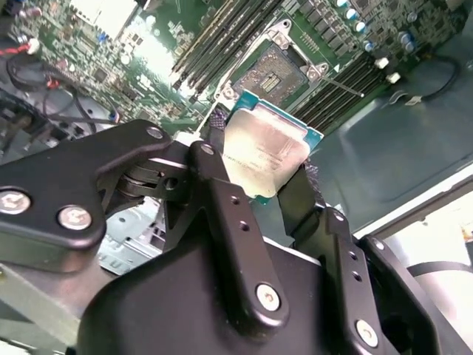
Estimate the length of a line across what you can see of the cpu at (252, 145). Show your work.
Physical size ~ 4.2 cm
Edges: (225, 128), (295, 171)
Apparent size = sqrt((295 - 225)**2 + (171 - 128)**2) = 82 px
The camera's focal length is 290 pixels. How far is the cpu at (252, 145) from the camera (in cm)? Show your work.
Depth = focal length * physical size / apparent size = 290 * 4.2 / 82 = 14.9 cm
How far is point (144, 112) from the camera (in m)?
0.321
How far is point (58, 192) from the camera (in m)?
0.064
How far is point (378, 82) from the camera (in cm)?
29.1
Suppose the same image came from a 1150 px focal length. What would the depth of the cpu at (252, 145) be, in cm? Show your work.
Depth = focal length * physical size / apparent size = 1150 * 4.2 / 82 = 58.9 cm
